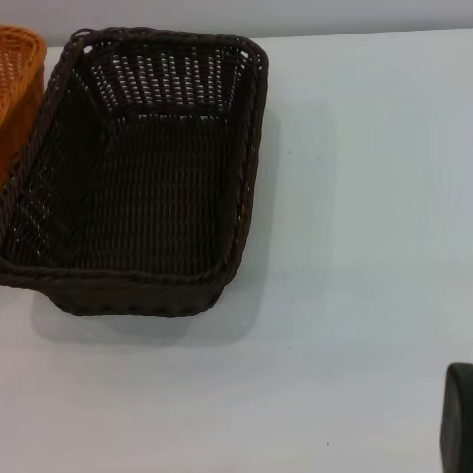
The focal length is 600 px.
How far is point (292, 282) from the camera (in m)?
0.552
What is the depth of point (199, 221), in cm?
59.1
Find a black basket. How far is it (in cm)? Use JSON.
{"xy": [135, 168], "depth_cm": 63.1}
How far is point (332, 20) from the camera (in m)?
0.762
